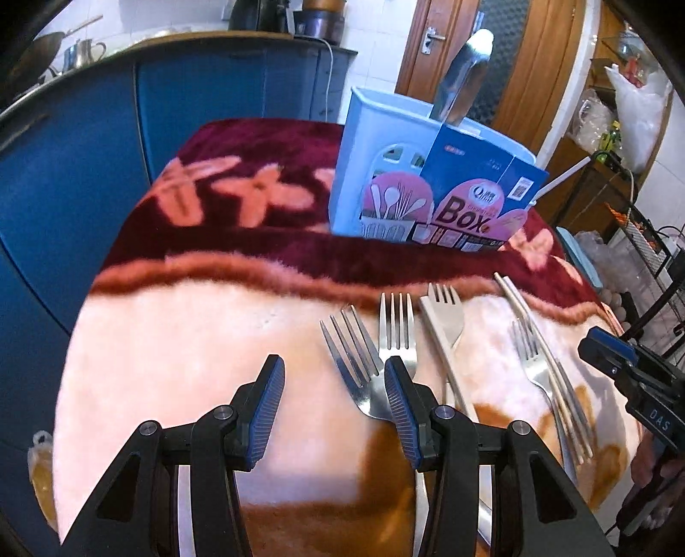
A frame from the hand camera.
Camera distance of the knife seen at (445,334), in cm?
16.0 centimeters
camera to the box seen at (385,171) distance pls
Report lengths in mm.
162 millimeters
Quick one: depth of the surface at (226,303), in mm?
152 millimeters
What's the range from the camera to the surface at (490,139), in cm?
19.2 centimeters
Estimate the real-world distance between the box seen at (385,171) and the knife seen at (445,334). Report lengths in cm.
11.5 centimeters
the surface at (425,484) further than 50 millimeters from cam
Yes
